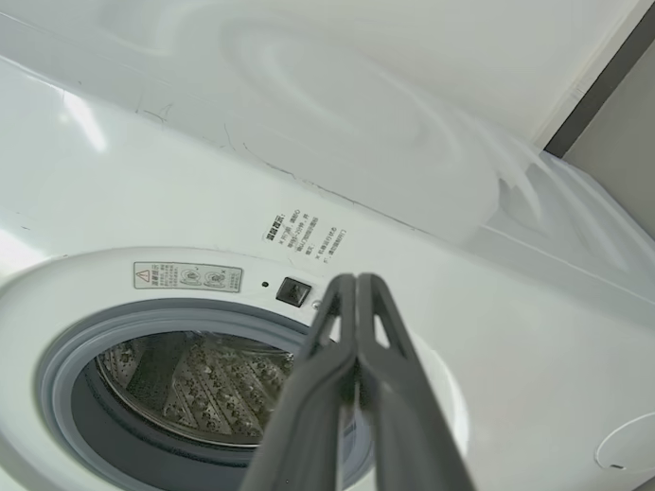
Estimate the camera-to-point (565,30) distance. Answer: about 80.5 cm
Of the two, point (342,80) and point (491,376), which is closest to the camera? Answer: point (491,376)
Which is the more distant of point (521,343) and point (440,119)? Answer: point (440,119)
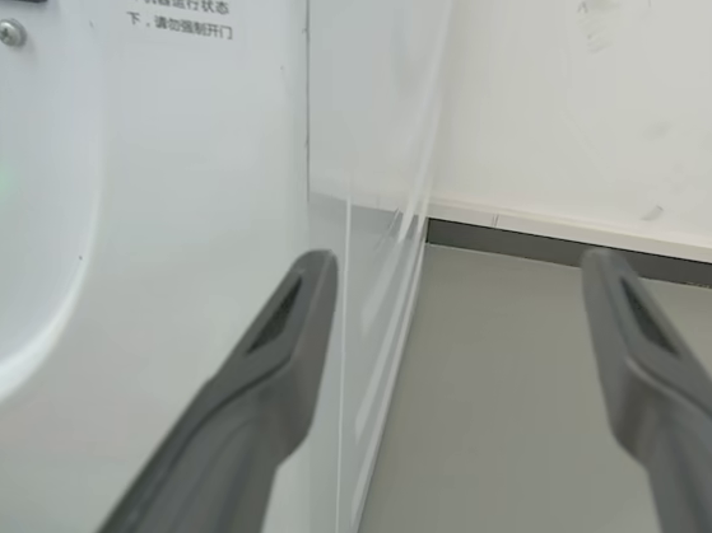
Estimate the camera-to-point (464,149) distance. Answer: about 86.2 cm
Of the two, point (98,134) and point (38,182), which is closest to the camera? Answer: point (98,134)
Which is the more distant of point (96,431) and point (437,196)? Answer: point (437,196)
